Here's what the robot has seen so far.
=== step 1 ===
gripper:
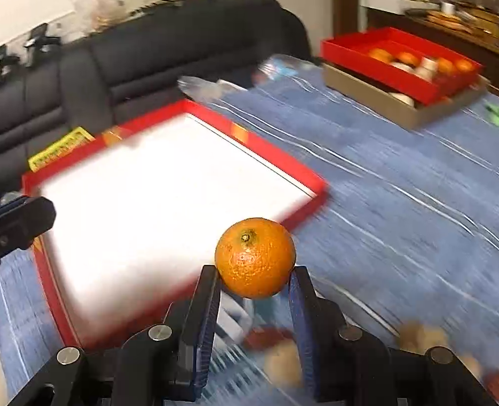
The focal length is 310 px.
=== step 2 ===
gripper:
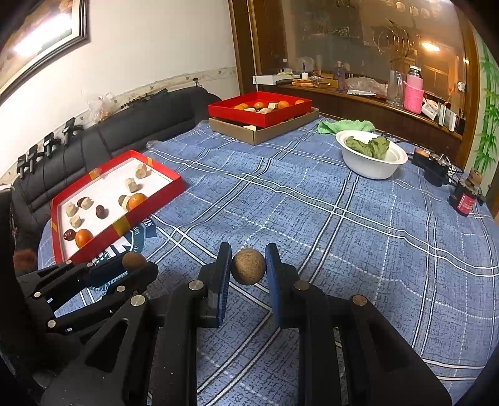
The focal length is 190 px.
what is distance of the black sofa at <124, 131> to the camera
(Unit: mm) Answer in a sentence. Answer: It's about 993 mm away.
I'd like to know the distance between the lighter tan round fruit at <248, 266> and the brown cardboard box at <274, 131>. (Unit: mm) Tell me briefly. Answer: Roughly 416 mm in a straight line.
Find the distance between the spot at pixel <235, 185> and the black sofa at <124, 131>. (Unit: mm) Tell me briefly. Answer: Looks like 1117 mm.
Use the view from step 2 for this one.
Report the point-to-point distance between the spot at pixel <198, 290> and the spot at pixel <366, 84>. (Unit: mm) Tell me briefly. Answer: Around 1064 mm.
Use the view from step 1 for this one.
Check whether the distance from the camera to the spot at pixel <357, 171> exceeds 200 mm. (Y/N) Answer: Y.
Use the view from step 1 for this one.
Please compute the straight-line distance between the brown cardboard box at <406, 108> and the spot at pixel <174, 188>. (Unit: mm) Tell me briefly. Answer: Best guess: 324 mm.
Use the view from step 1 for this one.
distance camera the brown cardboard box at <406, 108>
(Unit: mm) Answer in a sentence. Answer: Its depth is about 373 mm.
